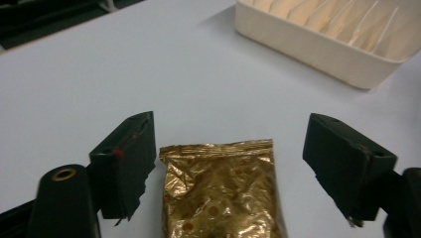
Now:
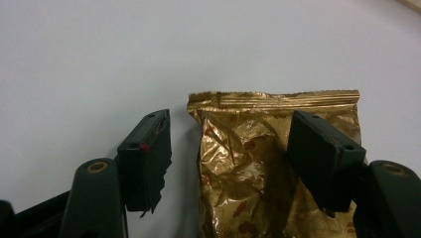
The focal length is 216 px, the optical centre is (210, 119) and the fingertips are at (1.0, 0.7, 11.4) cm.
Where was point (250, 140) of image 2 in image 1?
[199, 174]
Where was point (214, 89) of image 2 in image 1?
[177, 144]
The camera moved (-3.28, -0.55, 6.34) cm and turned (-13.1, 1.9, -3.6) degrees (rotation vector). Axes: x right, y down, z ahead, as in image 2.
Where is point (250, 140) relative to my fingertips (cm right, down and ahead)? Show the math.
Same point in image 1: (199, 174)
Lens distortion: small
Without the rotation = (199, 174) rotated by (13.1, -1.9, 3.6) degrees = (190, 123)
Shift in x = 190 - 250 = -60 px
Pixels from centre = 190 - 210 = -20 px
Depth = (focal length * move right - pixels from centre * move ahead) / shift = (216 * (-3.28) - (-20) * 6.34) / (-60) = (-708.48 - (-126.8)) / (-60) = -581.68 / (-60) = 9.7 cm
Right of the camera = (x - centre x) * depth / focal length = (250 - 210) * 9.7 / 216 = 1.8 cm
Down from the camera = (y - centre y) * depth / focal length = (140 - 119) * 9.7 / 216 = 0.9 cm
From the fingertips = (right, down, depth) - fingertips = (1.8, 0.9, 9.7) - (1.0, 0.7, 11.4) = (0.8, 0.2, -1.7) cm
Is that point where the fingertips would close? yes
